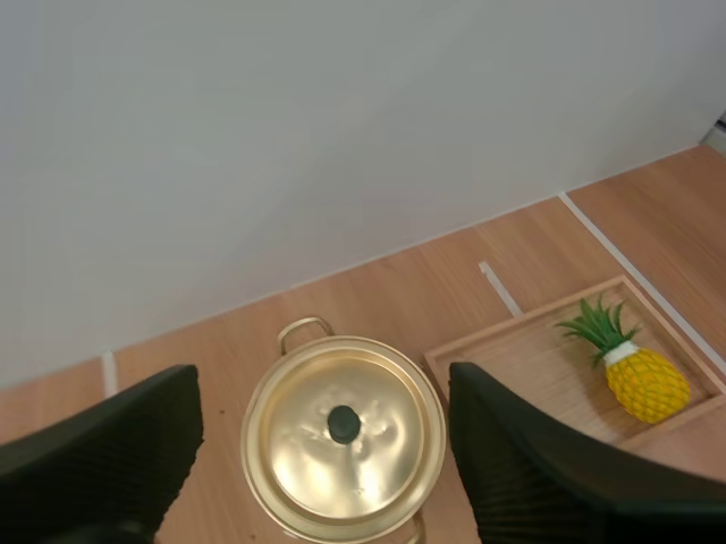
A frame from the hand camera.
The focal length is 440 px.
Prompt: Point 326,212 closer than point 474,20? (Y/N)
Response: N

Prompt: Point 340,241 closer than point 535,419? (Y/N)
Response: N

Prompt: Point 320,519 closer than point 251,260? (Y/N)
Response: Y

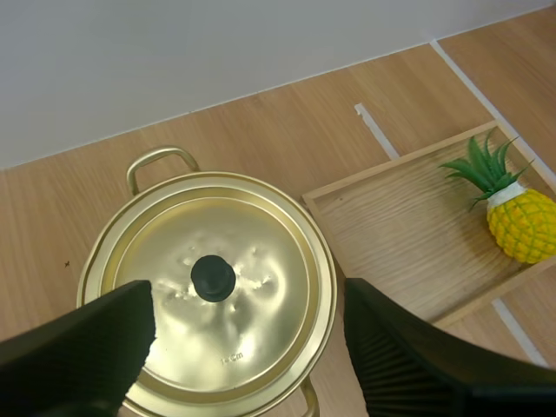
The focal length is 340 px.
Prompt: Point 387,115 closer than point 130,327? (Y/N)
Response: N

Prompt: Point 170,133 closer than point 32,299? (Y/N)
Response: N

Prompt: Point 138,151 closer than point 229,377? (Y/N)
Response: N

